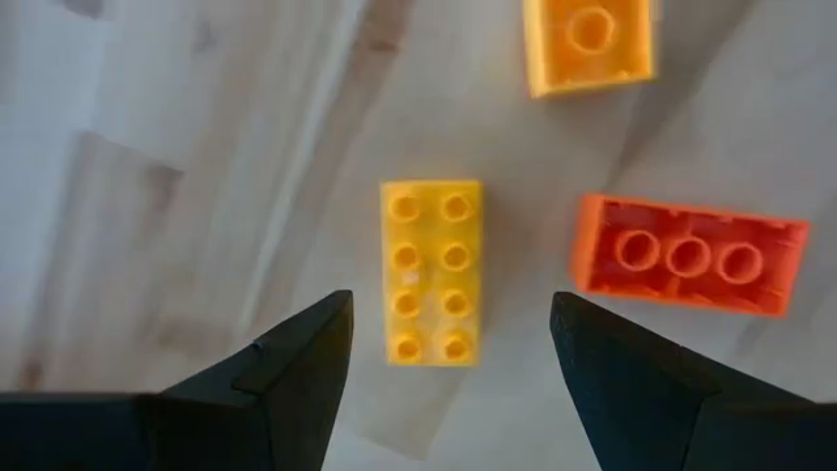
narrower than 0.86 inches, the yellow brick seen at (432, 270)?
Nope
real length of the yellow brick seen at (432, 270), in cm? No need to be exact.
I'd put the yellow brick seen at (432, 270) at 6 centimetres.
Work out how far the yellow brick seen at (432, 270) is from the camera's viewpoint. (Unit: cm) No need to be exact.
It's 14 centimetres away.
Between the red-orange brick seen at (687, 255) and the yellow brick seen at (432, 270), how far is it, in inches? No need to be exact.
Roughly 3 inches in a straight line.
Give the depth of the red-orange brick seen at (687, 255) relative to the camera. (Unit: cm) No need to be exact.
The depth is 14 centimetres.
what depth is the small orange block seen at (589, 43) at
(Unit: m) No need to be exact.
0.13 metres or so.
